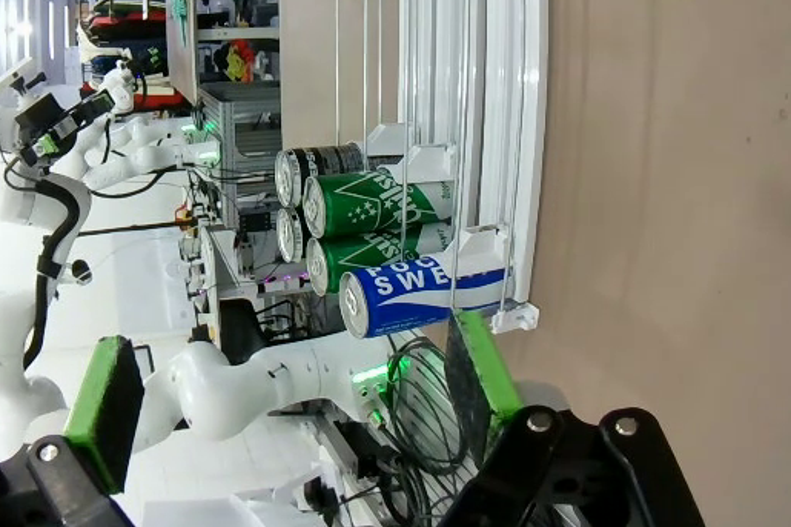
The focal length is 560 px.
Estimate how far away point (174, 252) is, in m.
2.999
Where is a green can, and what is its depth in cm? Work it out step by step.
Position in the image: (364, 200)
Endpoints: (374, 170), (381, 230)
Size in pixels = √((381 − 374)² + (230 − 170)²) = 60 px
Physical size ≈ 5.2 cm
Depth = focal length × physical size / size in pixels = 560 × 5.2 / 60 = 48.5 cm
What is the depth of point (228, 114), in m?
2.658
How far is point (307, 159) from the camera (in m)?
0.516
